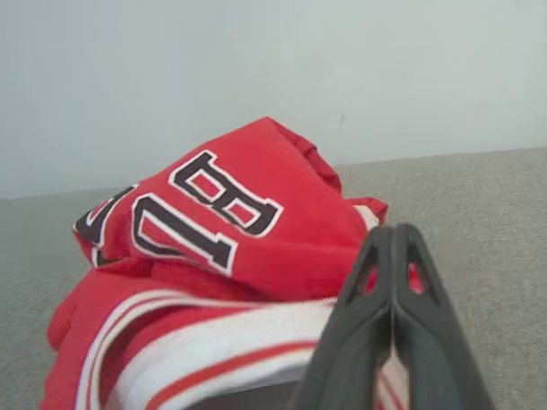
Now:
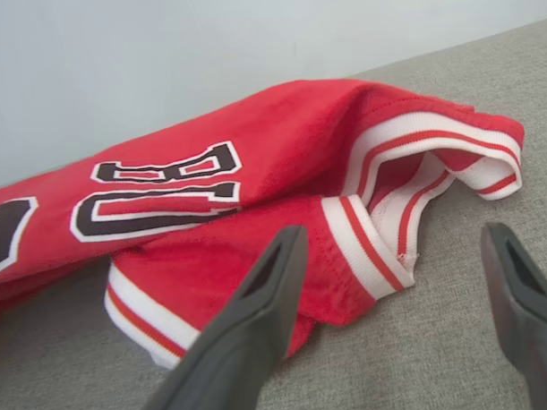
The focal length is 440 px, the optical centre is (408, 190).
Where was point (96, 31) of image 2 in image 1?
[155, 64]
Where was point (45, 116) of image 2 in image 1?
[85, 132]
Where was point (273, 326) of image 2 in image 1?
on the gripper
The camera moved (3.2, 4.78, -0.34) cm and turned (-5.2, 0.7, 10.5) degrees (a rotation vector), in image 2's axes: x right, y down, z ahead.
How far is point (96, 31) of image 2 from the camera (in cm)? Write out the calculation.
In image 1: (155, 64)
Lens distortion: too large to triangulate
Depth: about 50.0 cm
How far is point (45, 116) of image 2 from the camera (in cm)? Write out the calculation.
In image 1: (85, 132)
Lens distortion: too large to triangulate
Depth: about 54.7 cm
